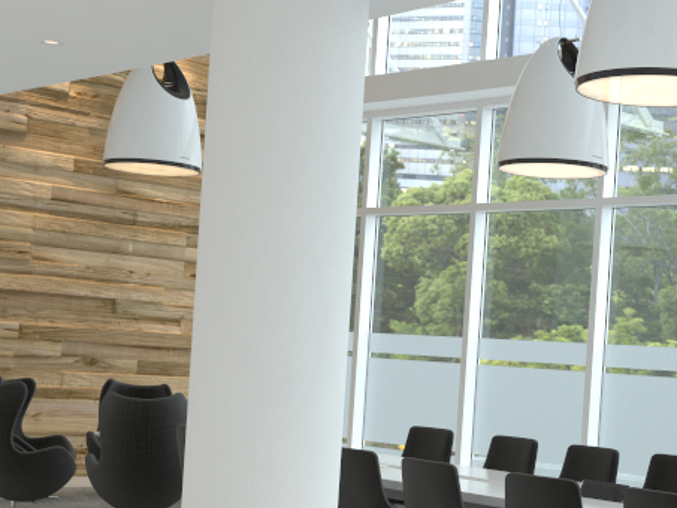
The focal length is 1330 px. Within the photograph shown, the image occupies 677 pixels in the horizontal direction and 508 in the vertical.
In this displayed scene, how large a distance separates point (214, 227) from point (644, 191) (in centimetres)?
794

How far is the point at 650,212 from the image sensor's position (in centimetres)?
1251

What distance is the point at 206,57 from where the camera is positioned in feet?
52.2

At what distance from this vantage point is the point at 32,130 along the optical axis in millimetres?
14451

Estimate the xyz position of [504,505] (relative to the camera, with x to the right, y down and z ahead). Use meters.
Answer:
(1.00, 1.52, 7.89)

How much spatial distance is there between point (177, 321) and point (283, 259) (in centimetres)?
1040

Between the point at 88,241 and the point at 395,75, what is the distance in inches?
151

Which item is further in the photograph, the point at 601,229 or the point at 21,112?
the point at 21,112

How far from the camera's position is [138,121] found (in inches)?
460

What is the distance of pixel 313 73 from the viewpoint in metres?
5.39

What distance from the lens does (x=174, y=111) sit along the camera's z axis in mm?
11755

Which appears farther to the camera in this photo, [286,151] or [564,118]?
[564,118]

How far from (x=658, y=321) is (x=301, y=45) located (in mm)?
7752

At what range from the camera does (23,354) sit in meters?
14.3

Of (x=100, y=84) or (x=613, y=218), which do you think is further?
(x=100, y=84)

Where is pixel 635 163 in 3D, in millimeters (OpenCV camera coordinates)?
(2847, -861, 12695)

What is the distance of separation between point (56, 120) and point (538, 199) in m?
5.29

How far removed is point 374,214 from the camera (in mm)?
14902

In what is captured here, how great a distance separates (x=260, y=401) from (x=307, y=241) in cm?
67

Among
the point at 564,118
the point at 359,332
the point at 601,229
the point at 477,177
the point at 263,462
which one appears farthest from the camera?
the point at 359,332

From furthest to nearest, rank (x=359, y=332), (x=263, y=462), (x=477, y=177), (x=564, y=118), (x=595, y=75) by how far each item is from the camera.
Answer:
(x=359, y=332), (x=477, y=177), (x=564, y=118), (x=595, y=75), (x=263, y=462)

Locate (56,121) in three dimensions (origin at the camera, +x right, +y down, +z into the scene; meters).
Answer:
(-3.06, -1.42, 14.62)

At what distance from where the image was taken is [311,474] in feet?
17.5
